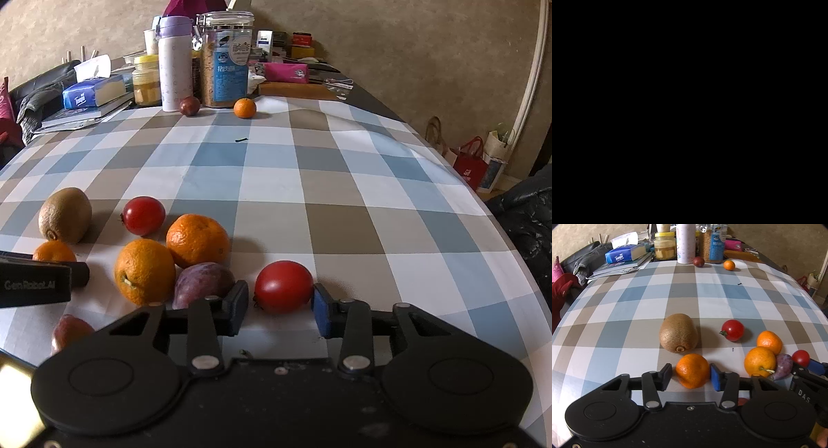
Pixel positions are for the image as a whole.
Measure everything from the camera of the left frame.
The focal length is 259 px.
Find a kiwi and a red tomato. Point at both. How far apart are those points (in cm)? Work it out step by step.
Kiwi: pixel (65, 214), depth ≈ 15.4 cm
Red tomato: pixel (284, 286), depth ≈ 12.6 cm
Difference across the image ≈ 18.2 cm
Depth difference = 15.4 − 12.6 = 2.8 cm
Distance = √(difference across the image² + depth difference²) = √(18.2² + 2.8²) = 18.4 cm
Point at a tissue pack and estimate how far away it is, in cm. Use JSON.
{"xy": [93, 90], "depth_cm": 39.0}
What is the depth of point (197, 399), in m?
0.04
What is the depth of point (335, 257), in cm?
19.9
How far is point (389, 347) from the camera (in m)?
0.13
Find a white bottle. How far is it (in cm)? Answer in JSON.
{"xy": [175, 65], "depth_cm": 36.4}
